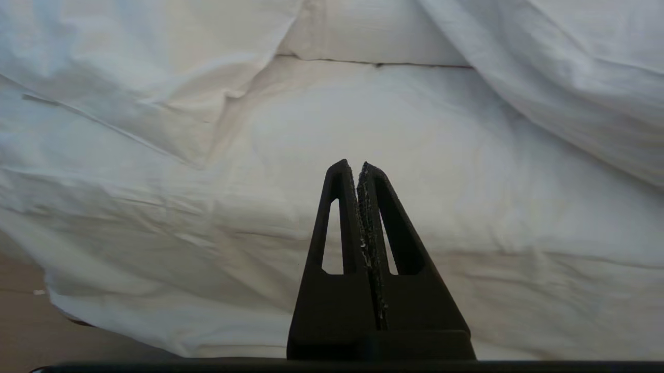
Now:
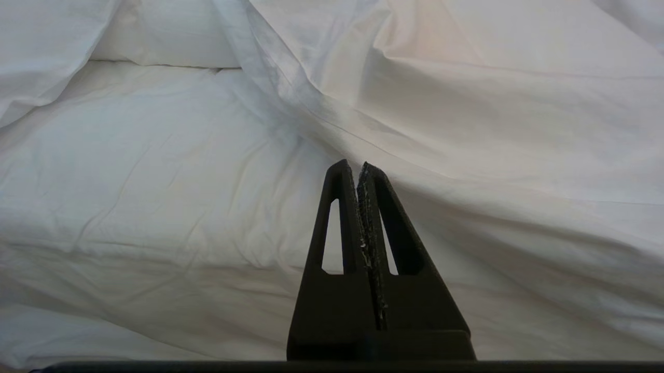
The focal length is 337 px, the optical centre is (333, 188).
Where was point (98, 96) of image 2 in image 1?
[282, 89]
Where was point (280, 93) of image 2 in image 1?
[578, 85]
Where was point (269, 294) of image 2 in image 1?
[499, 280]
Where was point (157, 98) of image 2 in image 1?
[343, 92]
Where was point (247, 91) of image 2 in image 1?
[428, 86]
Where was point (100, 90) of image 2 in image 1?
[279, 83]
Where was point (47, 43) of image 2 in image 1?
[242, 37]
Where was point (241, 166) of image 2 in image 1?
[473, 157]
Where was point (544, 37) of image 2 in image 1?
out of view
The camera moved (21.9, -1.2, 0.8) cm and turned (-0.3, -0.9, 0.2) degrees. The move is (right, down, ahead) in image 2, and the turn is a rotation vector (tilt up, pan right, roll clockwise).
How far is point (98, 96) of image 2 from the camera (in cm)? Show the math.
Match in image 1: (282, 89)
Lens distortion: small
Without the rotation = (282, 89) rotated by (0.3, 0.9, -0.2) degrees = (287, 87)
Parallax in x = 287 - 98 = 189 px
Pixels from centre = 287 - 333 = -46 px
Depth = (focal length * move right - pixels from centre * move ahead) / parallax = (337 * 21.9 - (-46) * 0.8) / 189 = (7380.3 - (-36.8)) / 189 = 7417.1 / 189 = 39.2 cm
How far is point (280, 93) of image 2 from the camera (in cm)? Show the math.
Match in image 1: (578, 85)
Lens distortion: small
Without the rotation = (578, 85) rotated by (0.3, 0.9, -0.2) degrees = (586, 81)
Parallax in x = 586 - 280 = 306 px
Pixels from centre = 586 - 333 = 253 px
Depth = (focal length * move right - pixels from centre * move ahead) / parallax = (337 * 21.9 - 253 * 0.8) / 306 = (7380.3 - 202.4) / 306 = 7177.9 / 306 = 23.5 cm
